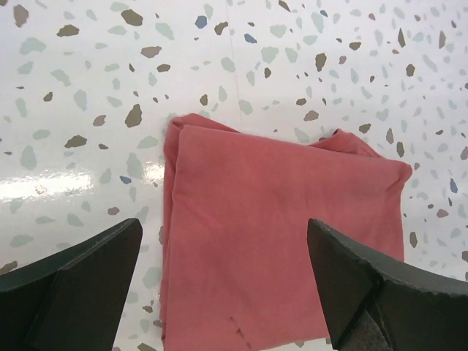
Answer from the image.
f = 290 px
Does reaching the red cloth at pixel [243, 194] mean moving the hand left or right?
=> right
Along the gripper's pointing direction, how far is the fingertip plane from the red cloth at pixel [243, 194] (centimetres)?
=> ~9.8 centimetres
